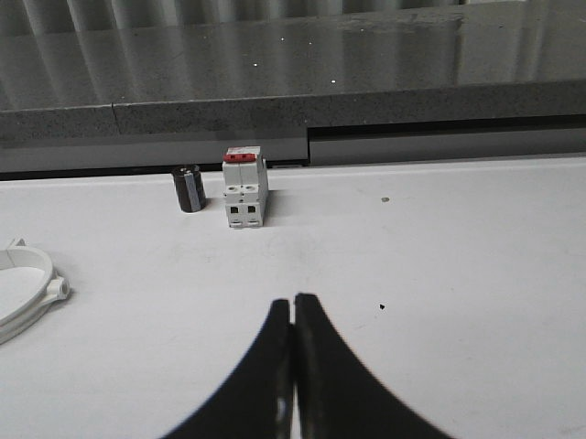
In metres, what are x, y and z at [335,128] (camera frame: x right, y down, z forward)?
(0.057, -0.102, 0.570)

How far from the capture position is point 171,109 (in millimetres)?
540

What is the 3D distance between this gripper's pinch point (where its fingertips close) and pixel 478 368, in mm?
227

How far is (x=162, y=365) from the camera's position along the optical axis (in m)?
0.319

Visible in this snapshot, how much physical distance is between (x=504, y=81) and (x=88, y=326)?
1.566 feet

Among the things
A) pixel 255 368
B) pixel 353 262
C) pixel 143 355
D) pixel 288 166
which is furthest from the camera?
pixel 288 166

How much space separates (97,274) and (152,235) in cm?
6.8

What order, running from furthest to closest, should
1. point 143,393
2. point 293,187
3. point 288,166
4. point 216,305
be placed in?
1. point 288,166
2. point 293,187
3. point 216,305
4. point 143,393

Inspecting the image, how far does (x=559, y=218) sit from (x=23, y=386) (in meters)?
0.472

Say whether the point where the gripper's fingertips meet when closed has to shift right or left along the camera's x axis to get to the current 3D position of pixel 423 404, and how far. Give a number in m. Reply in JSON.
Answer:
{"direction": "right", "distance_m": 0.078}

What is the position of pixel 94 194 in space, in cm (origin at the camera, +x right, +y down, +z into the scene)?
(-23.7, -1.8, 54.9)

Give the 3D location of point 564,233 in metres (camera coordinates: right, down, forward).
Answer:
(0.249, 0.023, 0.413)

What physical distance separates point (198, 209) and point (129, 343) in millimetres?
186

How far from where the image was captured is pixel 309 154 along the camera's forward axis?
22.73 inches

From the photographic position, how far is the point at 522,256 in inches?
15.35

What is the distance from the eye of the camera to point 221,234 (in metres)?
0.455

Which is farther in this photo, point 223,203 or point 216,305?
point 223,203

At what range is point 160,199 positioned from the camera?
1.724 ft

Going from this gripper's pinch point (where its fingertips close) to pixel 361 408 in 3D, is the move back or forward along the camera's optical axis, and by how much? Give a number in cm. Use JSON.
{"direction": "back", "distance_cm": 4.9}

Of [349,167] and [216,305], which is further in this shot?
[349,167]

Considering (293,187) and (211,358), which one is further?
(293,187)

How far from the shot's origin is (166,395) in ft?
0.974

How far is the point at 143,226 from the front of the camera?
480 mm

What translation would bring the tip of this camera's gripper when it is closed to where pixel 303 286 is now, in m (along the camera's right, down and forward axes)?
(0.008, 0.033, 0.261)

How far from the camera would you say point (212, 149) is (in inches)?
22.71

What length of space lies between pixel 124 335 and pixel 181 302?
0.050 meters

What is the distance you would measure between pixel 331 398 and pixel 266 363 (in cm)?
1.6
